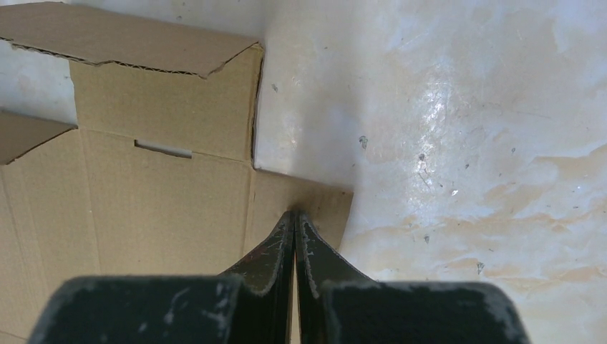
**Question:** Distance of the spot at pixel 80,112 from the lens?
**Answer:** 14.8 centimeters

**Question:** Report the depth value at the spot at pixel 547,85.
**Answer:** 11.5 centimeters

**Question:** between the spot at pixel 530,67 and the spot at pixel 175,207 which is further from camera
**Answer:** the spot at pixel 175,207

**Question:** Depth estimate for the spot at pixel 168,195, please.
**Answer:** 15.7 centimeters

